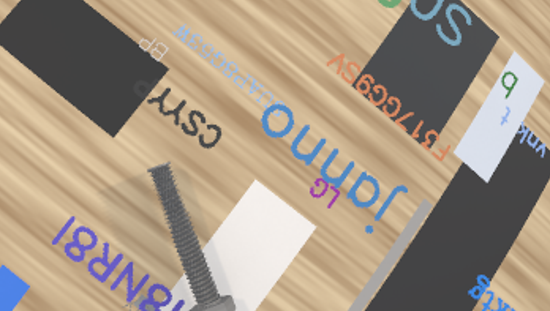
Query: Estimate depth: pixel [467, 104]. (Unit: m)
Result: 0.17 meters.
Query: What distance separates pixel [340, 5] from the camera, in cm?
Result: 16 centimeters.
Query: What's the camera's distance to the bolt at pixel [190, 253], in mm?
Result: 138 millimeters.
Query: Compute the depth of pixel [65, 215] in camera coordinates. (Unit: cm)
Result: 14 centimeters.
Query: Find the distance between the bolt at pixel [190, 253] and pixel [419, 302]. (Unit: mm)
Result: 62 millimeters.
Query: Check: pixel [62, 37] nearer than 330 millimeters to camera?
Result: Yes.
